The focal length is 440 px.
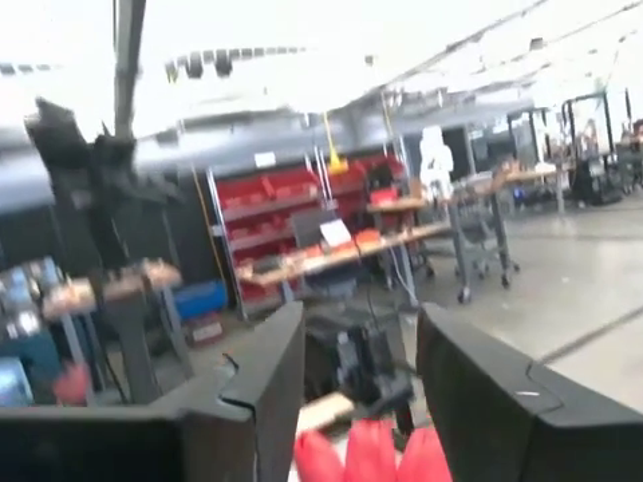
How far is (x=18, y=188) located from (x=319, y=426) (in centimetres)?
467.1

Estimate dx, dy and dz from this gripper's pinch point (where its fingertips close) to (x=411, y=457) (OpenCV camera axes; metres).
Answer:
(0.045, 0.113, 0.154)

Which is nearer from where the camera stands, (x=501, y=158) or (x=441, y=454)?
(x=441, y=454)

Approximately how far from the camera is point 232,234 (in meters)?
4.473

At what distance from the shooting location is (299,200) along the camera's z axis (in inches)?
185.16

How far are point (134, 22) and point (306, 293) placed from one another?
2.422 m

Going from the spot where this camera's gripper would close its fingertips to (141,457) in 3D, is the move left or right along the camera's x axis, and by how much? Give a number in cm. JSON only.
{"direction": "left", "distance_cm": 2.5}

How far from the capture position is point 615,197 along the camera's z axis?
19.728ft

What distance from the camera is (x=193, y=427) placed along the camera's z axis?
3.7cm

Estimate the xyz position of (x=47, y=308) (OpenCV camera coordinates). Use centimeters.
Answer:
(-158.2, 39.1, 247.8)

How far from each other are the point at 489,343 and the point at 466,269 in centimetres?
409.4

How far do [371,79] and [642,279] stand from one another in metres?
3.455

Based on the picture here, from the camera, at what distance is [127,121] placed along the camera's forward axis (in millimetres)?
3849

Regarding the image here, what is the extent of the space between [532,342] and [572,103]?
4.246m

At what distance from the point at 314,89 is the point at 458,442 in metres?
5.435

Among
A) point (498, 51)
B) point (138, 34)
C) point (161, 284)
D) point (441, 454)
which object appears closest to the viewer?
point (441, 454)

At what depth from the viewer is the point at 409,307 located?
4.009 meters

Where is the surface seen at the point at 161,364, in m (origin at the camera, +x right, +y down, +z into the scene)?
(-1.104, 0.855, 2.971)

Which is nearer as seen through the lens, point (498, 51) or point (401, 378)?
point (401, 378)

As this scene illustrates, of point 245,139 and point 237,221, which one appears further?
point 245,139

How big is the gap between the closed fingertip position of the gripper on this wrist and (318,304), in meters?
3.737

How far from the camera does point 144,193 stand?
55.2 cm

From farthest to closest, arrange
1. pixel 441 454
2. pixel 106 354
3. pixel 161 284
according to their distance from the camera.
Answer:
pixel 106 354 → pixel 161 284 → pixel 441 454

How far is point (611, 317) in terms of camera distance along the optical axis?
2.961m

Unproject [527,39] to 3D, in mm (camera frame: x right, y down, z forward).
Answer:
(2484, -2436, 5221)

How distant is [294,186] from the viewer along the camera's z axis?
4.728 meters

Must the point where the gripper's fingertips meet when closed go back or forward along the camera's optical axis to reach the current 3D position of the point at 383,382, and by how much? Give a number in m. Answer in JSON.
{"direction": "forward", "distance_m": 2.356}
